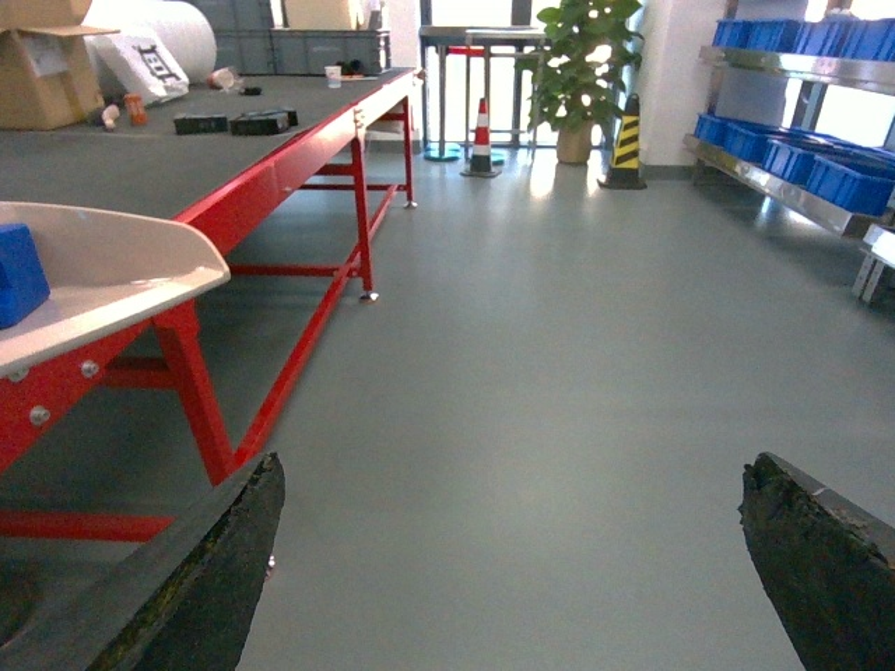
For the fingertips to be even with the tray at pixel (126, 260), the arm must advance 0.225 meters.
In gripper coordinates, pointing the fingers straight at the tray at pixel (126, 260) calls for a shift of 0.207 meters left and 0.050 meters down.
